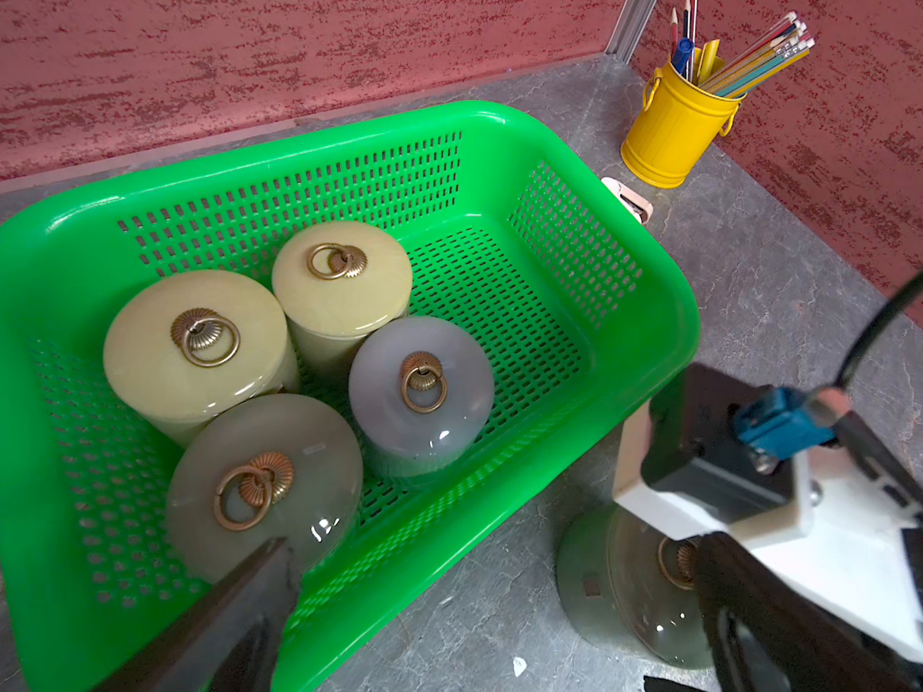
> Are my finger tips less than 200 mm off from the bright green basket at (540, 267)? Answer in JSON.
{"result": false}
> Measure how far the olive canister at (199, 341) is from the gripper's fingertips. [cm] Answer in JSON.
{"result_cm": 18.6}
